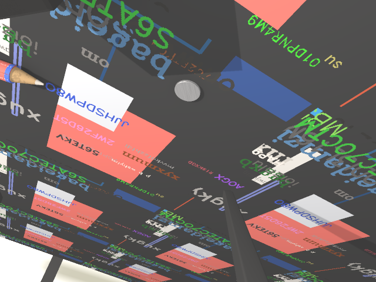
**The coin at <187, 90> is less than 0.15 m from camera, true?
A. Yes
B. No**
B

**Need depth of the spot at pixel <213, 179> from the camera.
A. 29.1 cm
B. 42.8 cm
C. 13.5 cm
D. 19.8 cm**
A

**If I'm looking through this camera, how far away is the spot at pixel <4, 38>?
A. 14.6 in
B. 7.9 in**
B

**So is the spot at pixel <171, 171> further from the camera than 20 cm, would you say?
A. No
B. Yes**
B

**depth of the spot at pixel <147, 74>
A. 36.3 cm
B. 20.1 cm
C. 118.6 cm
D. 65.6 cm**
B

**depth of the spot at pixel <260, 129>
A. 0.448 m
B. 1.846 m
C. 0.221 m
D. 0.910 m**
C

